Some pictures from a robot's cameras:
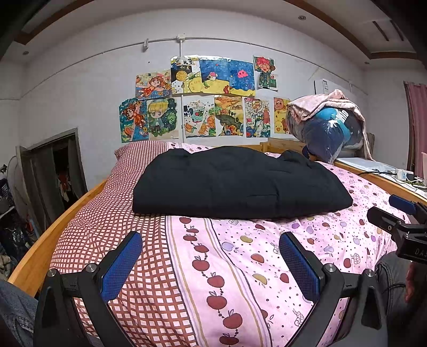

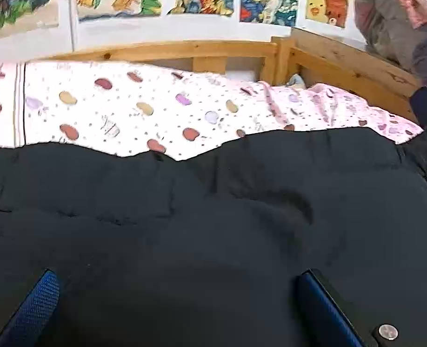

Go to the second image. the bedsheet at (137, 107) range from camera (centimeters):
30.3
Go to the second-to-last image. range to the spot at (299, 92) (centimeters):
138.0
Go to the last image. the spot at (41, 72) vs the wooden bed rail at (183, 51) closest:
spot at (41, 72)
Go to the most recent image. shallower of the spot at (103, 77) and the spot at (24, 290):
spot at (24, 290)
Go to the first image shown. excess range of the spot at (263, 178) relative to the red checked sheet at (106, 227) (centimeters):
6.0
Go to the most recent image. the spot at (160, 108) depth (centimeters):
31.6
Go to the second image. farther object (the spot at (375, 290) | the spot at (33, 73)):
spot at (33, 73)
